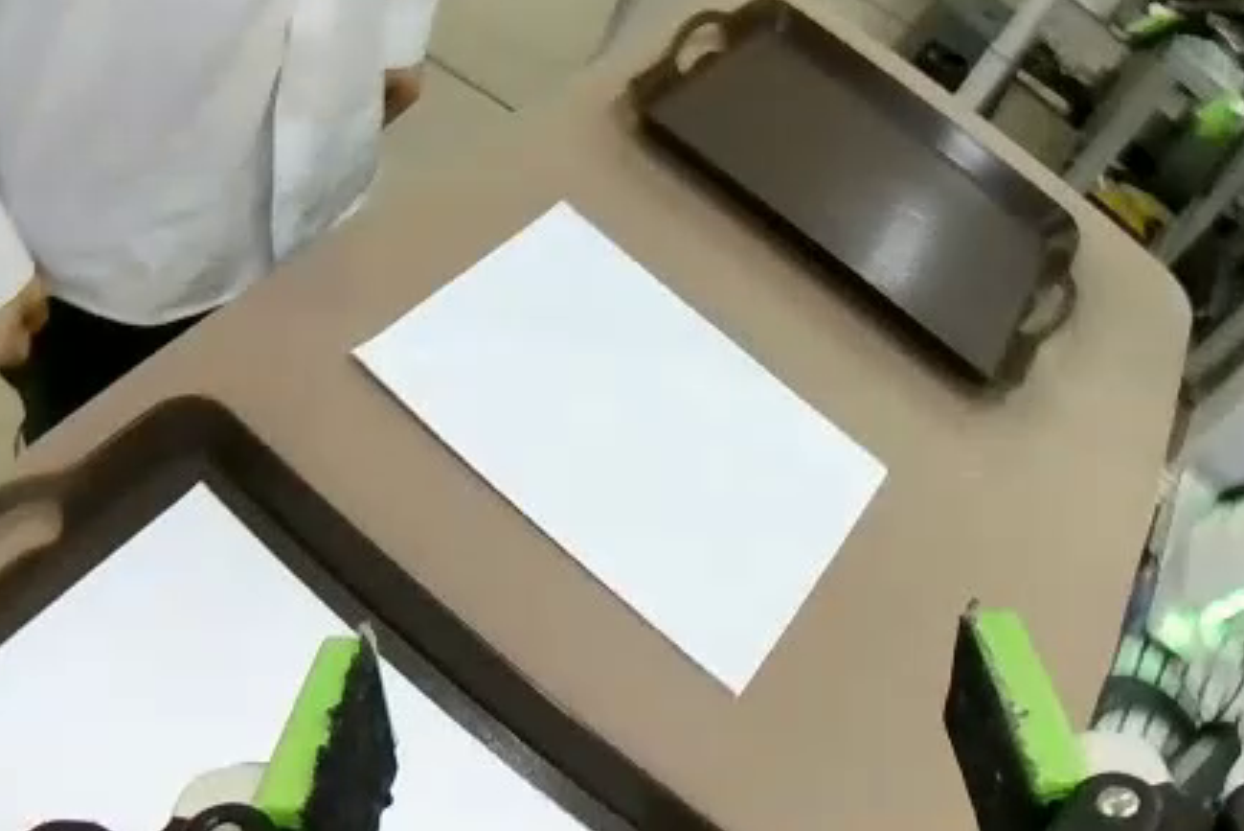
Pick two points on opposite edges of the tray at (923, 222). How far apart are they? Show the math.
Real size: about 42.5 cm
Edges: (679, 31), (1059, 325)
Size in the image = sqrt((1059 - 679)^2 + (325 - 31)^2) = 480 px
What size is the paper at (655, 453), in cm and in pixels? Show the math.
Real size: about 29.3 cm
Edges: (452, 286), (814, 583)
Size in the image = sqrt((814 - 452)^2 + (583 - 286)^2) = 468 px
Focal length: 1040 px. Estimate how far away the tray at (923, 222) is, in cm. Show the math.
Depth = focal length * real size / size in the image = 1040 * 42.5 / 480 = 92.1 cm
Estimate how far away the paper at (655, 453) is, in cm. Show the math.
Depth = focal length * real size / size in the image = 1040 * 29.3 / 468 = 65.1 cm
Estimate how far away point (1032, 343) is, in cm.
79.7
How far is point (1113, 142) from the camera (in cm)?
215.3
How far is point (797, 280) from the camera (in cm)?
77.6
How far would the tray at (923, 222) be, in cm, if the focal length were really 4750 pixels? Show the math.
Depth = focal length * real size / size in the image = 4750 * 42.5 / 480 = 420.6 cm
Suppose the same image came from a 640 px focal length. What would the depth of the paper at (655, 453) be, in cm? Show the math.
Depth = focal length * real size / size in the image = 640 * 29.3 / 468 = 40.1 cm
